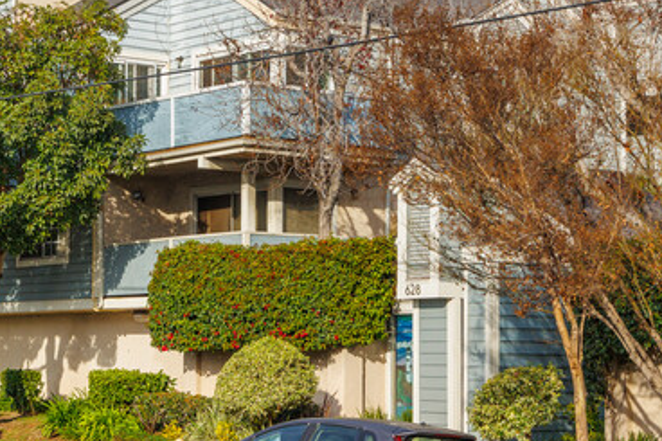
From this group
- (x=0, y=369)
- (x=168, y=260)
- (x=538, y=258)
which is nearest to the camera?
(x=538, y=258)

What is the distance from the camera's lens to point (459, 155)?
1629cm

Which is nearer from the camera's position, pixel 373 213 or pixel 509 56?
pixel 509 56

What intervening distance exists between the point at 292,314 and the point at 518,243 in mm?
8821

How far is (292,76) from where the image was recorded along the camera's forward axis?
25.9 metres

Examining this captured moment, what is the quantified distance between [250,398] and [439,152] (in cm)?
673

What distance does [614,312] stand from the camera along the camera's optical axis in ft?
54.3

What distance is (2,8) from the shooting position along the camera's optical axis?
31447mm

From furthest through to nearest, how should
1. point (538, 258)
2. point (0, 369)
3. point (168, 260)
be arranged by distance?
point (0, 369)
point (168, 260)
point (538, 258)

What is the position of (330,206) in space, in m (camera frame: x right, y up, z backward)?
(-0.02, 0.27, -25.26)

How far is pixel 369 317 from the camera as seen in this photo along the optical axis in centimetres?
2308

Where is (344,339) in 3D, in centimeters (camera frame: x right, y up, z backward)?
(23, -200, -2312)

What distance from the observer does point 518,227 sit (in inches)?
609

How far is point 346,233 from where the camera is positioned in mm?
27175

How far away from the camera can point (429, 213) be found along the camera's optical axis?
798 inches

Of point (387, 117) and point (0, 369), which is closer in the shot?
point (387, 117)

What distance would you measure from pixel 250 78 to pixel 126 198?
5.54 metres

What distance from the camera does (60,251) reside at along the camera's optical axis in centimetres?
2978

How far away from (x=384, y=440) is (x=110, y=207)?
1663cm

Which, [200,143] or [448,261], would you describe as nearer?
[448,261]

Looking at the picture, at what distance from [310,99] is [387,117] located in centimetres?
790

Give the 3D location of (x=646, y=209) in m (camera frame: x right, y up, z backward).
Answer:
(3.65, 0.13, -16.10)

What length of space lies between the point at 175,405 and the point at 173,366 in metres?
3.22
